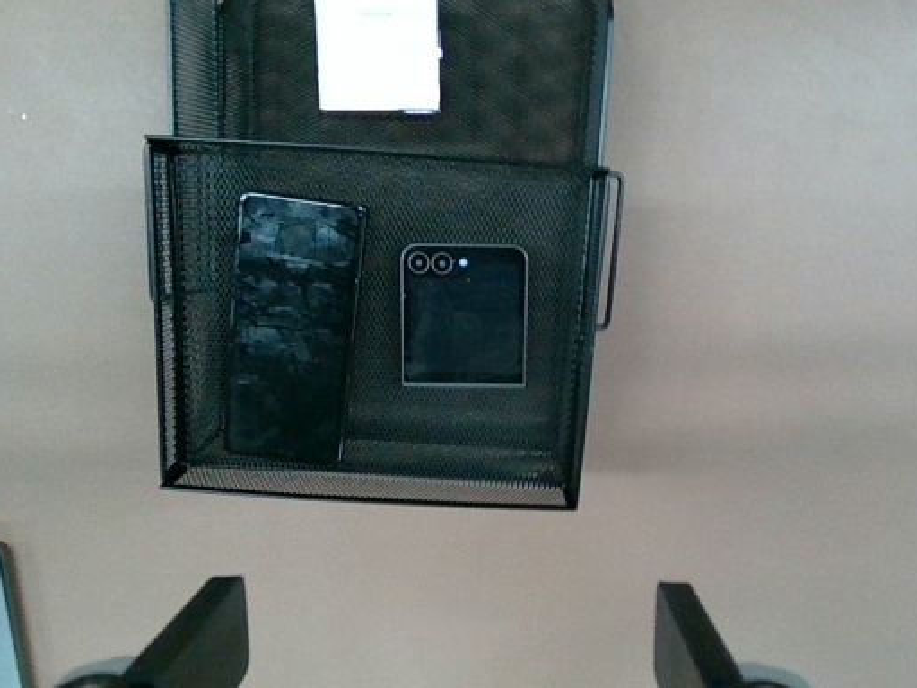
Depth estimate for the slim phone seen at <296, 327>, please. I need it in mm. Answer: Maybe 399 mm.
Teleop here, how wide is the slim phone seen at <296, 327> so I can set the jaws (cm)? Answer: The slim phone seen at <296, 327>: about 6.8 cm.
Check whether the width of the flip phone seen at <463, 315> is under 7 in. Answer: Yes
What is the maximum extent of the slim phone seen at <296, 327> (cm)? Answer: It's about 15.5 cm long.
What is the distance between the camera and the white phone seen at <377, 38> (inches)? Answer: Estimated at 16.8 in.
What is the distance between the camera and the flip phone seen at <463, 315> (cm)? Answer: The depth is 39.2 cm.
